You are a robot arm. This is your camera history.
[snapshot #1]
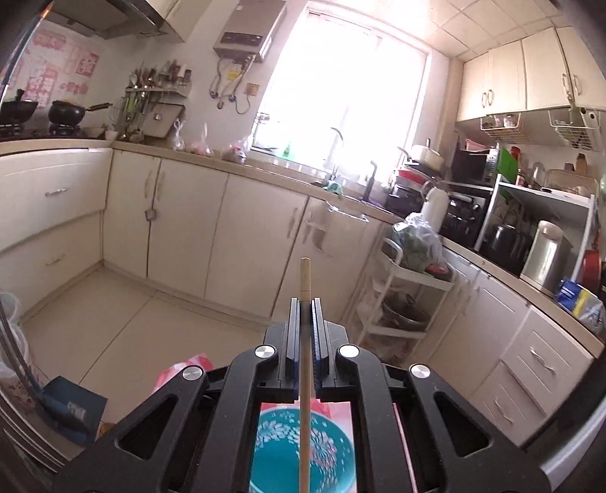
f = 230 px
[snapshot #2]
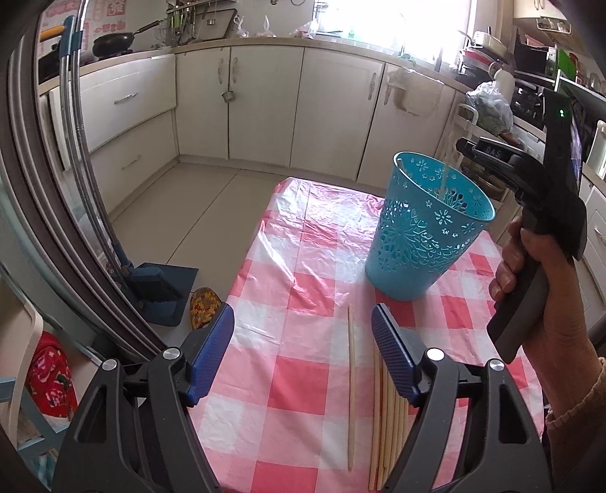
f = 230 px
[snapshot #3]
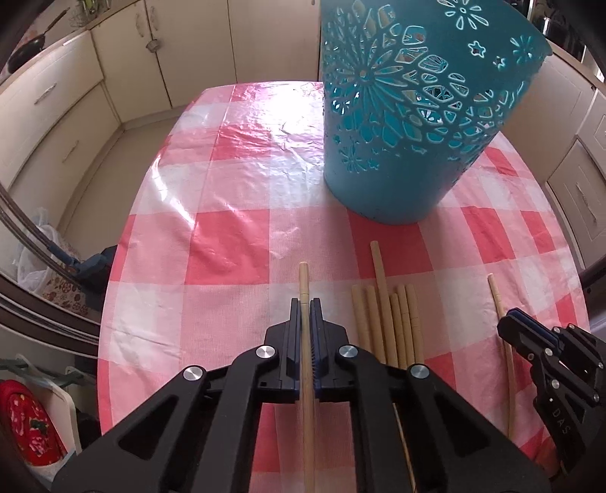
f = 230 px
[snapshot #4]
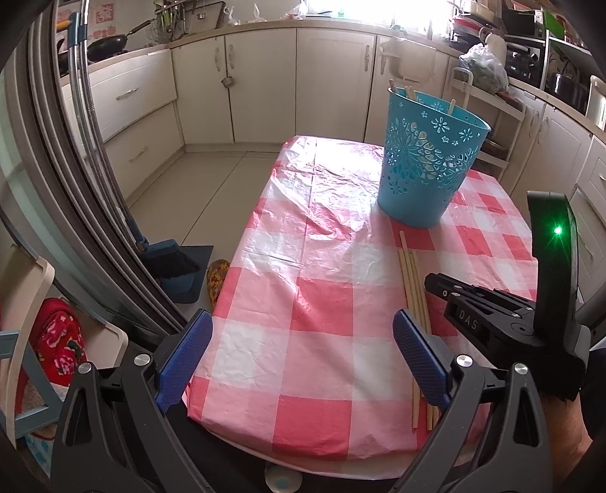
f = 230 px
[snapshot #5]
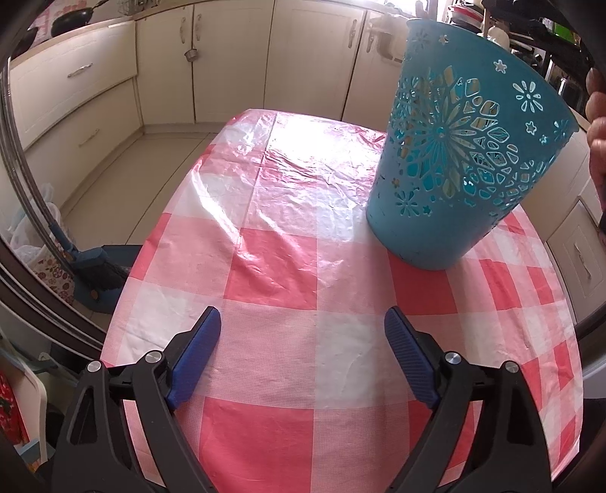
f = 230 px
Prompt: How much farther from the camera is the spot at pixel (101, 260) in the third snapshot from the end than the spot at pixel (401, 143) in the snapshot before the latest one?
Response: 12cm

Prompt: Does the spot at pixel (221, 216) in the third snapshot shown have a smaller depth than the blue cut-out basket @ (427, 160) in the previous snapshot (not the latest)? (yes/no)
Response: yes

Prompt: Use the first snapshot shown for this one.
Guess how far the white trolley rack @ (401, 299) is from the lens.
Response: around 106cm

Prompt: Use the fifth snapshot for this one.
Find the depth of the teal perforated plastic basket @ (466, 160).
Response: around 9cm

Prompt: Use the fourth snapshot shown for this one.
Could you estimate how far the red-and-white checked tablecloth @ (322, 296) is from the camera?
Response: around 21cm

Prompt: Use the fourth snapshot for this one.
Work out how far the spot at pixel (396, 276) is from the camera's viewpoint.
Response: around 23cm

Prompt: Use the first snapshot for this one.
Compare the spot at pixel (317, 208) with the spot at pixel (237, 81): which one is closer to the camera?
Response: the spot at pixel (317, 208)

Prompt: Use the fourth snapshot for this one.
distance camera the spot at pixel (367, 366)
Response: around 17cm

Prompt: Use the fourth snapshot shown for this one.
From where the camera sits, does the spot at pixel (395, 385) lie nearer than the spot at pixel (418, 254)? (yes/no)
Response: yes

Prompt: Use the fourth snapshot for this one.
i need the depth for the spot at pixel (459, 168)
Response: around 20cm

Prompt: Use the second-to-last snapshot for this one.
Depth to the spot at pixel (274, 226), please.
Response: around 27cm

